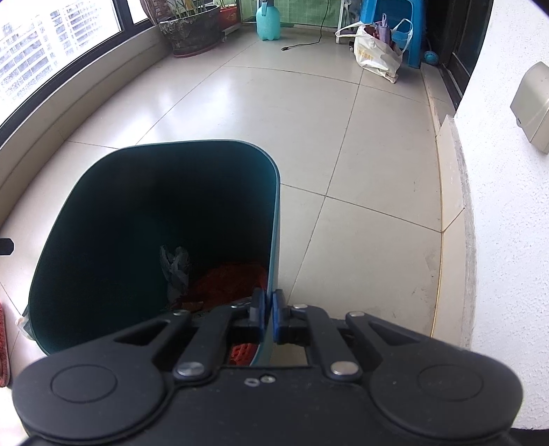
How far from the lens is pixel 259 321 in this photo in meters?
0.095

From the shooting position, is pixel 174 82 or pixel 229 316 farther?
pixel 174 82

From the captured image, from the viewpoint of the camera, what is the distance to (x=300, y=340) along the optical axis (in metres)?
0.091

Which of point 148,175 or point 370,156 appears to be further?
point 370,156

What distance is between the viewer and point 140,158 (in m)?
0.221

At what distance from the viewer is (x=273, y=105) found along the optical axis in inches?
29.13

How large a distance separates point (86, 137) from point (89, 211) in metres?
0.796

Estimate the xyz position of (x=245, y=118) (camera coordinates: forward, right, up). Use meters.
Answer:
(0.708, -0.082, 0.301)

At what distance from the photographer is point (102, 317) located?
0.224m

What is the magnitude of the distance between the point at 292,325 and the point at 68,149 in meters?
1.051

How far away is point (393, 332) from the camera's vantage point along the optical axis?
73mm

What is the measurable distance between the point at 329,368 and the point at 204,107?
0.844 meters

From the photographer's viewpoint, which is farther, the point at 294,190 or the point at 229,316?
the point at 294,190

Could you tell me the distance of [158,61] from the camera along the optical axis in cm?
106.7

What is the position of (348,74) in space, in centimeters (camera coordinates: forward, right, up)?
(87.0, 29.1, 57.9)

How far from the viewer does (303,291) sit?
438mm

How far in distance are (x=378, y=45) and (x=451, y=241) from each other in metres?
0.785

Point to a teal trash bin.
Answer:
[99, 211]
